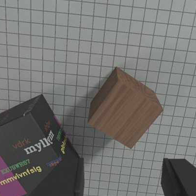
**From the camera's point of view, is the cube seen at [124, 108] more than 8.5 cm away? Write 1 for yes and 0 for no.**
1

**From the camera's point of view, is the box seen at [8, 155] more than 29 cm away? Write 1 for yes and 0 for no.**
0

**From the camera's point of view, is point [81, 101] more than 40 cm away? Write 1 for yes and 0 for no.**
0

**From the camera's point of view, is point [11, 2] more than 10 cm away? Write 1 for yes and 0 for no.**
1

